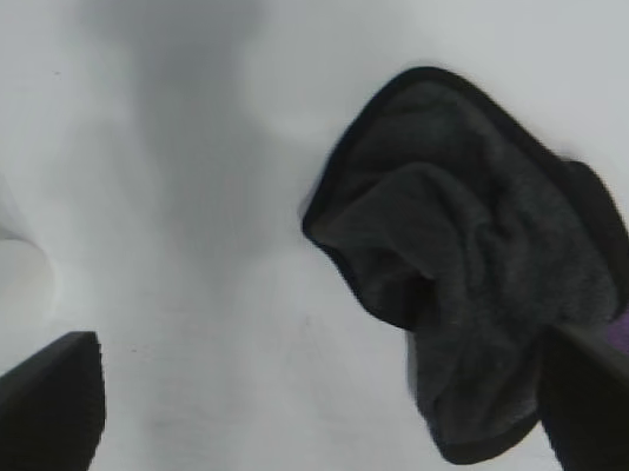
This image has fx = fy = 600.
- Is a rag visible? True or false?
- true
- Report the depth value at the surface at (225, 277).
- approximately 0.32 metres
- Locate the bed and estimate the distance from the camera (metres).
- The camera can't see the bed from here.
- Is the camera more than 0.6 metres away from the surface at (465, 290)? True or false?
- false
